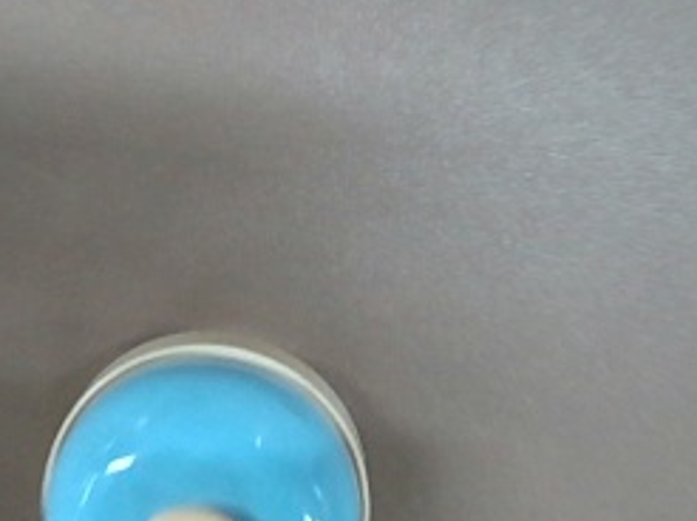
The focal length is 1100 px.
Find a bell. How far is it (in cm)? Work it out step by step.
Pixel: (202, 516)
Opposite edges: (43, 508), (366, 508)
Size in the image = 366 - 43 = 323 px
Actual size ≈ 5.7 cm
Distance = focal length · actual size / size in the image = 1100 · 5.7 / 323 = 19.4 cm
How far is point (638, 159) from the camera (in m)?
0.210
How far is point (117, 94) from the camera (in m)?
0.217
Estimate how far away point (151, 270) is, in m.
0.219
